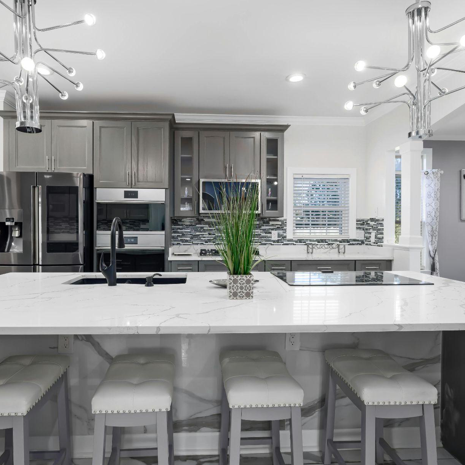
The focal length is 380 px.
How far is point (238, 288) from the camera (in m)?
1.612
